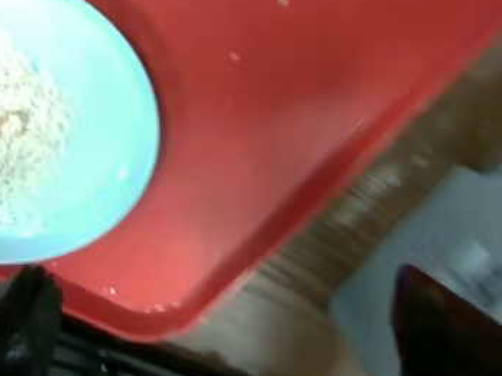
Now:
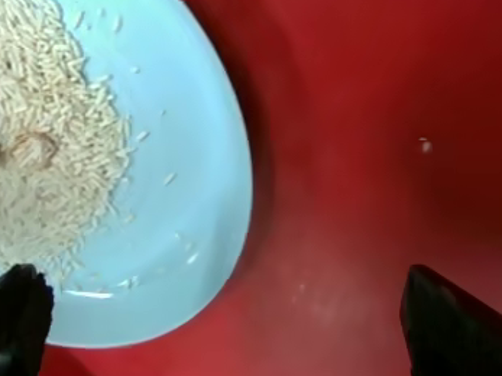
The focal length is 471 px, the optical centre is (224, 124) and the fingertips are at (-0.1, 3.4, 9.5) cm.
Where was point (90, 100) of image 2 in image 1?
[43, 82]
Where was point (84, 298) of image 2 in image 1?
[61, 223]
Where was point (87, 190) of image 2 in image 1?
[52, 141]
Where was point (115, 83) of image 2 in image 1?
[56, 68]
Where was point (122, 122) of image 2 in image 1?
[65, 91]
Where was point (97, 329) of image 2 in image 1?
[70, 240]
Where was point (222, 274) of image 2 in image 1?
[144, 177]
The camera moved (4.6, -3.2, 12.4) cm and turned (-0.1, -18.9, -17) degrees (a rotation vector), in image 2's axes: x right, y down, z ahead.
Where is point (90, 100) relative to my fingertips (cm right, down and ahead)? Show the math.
Same point in image 1: (43, 82)
Lens distortion: small
Corrected for the turn = (43, 82) rotated by (0.1, 18.9, 17) degrees = (223, 58)
Disparity in x = 223 − 90 = 133 px
Pixels from centre = 223 − 224 = -1 px
Depth = (focal length × move right − pixels from centre × move ahead) / disparity = (471 × 4.6 − (-1) × 12.4) / 133 = (2166.6 − (-12.4)) / 133 = 2179 / 133 = 16.4 cm
Right of the camera = (x − centre x) × depth / focal length = (90 − 224) × 16.4 / 471 = -4.7 cm
Down from the camera = (y − centre y) × depth / focal length = (100 − 124) × 16.4 / 471 = -0.8 cm
Offset = (right, down, depth) − fingertips = (-4.7, -0.8, 16.4) − (-0.1, 3.4, 9.5) = (-4.6, -4.2, 6.9) cm
Is that point where the fingertips would close? no
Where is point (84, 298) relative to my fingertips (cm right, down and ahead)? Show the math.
Same point in image 1: (61, 223)
Lens distortion: small
Corrected for the turn = (61, 223) rotated by (0.1, 18.9, 17) degrees = (200, 189)
Disparity in x = 200 − 84 = 116 px
Pixels from centre = 200 − 224 = -24 px
Depth = (focal length × move right − pixels from centre × move ahead) / disparity = (471 × 4.6 − (-24) × 12.4) / 116 = (2166.6 − (-297.6)) / 116 = 2464.2 / 116 = 21.2 cm
Right of the camera = (x − centre x) × depth / focal length = (84 − 224) × 21.2 / 471 = -6.3 cm
Down from the camera = (y − centre y) × depth / focal length = (298 − 124) × 21.2 / 471 = 7.8 cm
Offset = (right, down, depth) − fingertips = (-6.3, 7.8, 21.2) − (-0.1, 3.4, 9.5) = (-6.2, 4.4, 11.7) cm
Is that point where the fingertips would close? no
